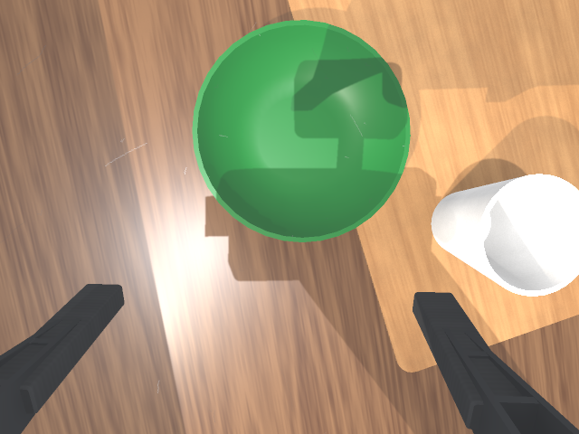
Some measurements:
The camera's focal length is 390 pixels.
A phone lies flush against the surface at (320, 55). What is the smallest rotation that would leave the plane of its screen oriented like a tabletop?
44°
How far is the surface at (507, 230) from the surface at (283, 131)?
16.8 cm
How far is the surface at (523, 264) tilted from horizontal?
82°
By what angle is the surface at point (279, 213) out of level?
43°
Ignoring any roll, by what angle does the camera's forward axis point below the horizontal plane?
84°
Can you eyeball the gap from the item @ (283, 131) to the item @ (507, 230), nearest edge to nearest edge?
3.9 cm
